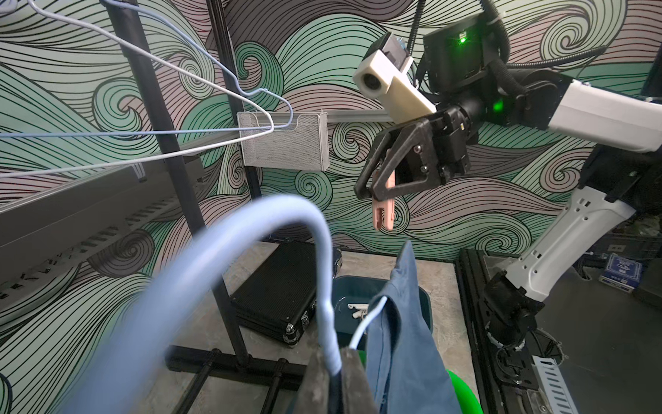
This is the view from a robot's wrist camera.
For this image, determine the depth of the point at <330, 134>. 79.3 cm
Report the point-to-point distance between the point at <330, 134> and the point at <523, 412>. 74.1 cm
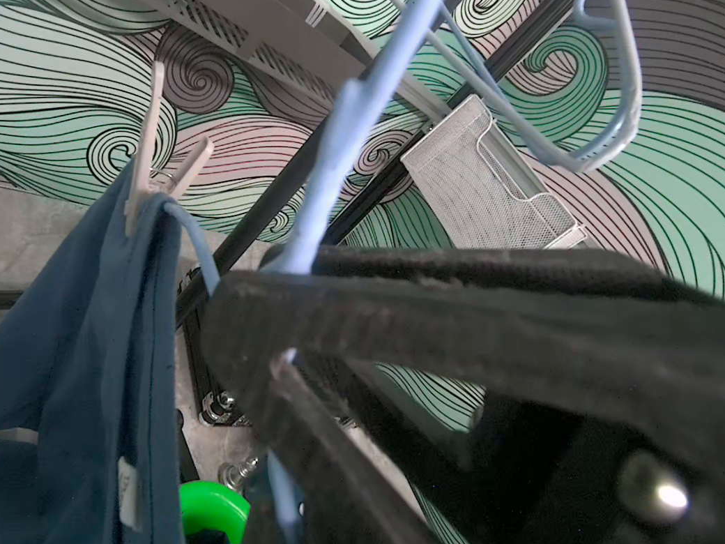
For this image, determine the depth of the point at <333, 167>. 6.3 cm
Report the point-to-point distance between the point at <275, 449> and the point at <139, 130>. 65.5 cm
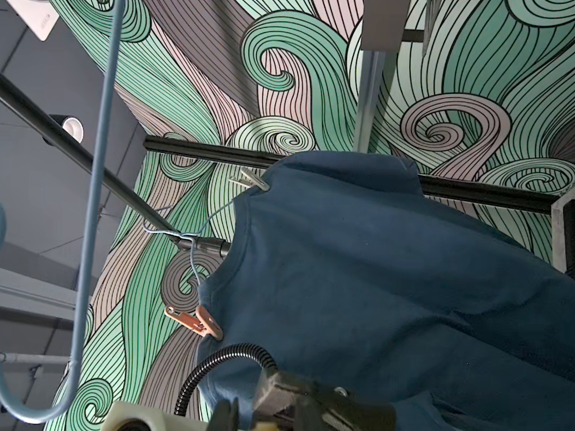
For this image, determine the depth of the point at <158, 97>. 77.9 cm
Report the point-to-point distance between the point at <128, 349> and the point at <304, 424>. 82.3 cm
